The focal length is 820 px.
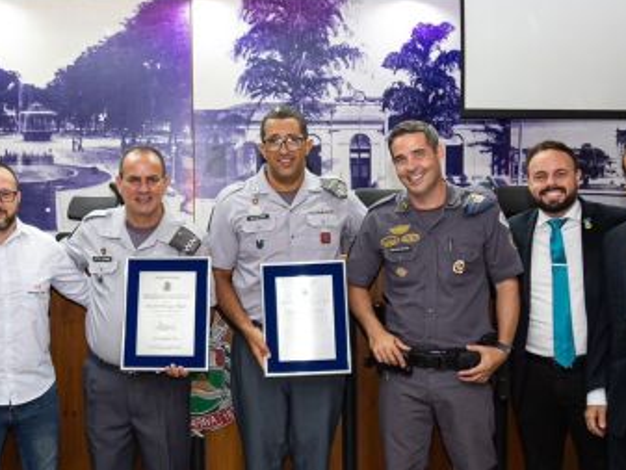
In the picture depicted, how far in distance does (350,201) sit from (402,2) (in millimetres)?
3306

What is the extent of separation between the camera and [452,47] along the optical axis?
5.90 metres

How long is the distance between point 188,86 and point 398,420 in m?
3.48

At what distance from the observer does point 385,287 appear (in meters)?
2.91

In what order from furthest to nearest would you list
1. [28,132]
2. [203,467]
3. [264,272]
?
[28,132] → [203,467] → [264,272]

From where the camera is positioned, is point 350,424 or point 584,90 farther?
point 584,90

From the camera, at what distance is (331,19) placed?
579 centimetres

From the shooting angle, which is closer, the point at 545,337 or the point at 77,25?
the point at 545,337

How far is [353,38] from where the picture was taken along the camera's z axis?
19.1 feet

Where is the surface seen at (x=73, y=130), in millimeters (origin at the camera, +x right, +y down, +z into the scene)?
(-1667, -727, 5566)

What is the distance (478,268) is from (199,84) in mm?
3340

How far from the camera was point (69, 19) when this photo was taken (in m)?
5.52

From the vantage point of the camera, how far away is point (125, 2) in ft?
18.3

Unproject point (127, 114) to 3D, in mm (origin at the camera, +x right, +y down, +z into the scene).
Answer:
(-1290, -839, 5596)

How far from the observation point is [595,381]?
2.76m

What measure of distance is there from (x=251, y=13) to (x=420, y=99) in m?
1.32

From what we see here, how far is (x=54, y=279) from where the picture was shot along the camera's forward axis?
8.94 ft

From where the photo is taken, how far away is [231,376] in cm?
289

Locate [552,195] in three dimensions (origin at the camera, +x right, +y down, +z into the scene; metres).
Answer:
(0.79, -0.13, 2.87)

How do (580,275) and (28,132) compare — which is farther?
(28,132)

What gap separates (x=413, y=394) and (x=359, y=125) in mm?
3351

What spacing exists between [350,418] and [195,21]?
3.36m

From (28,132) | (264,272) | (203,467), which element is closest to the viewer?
(264,272)
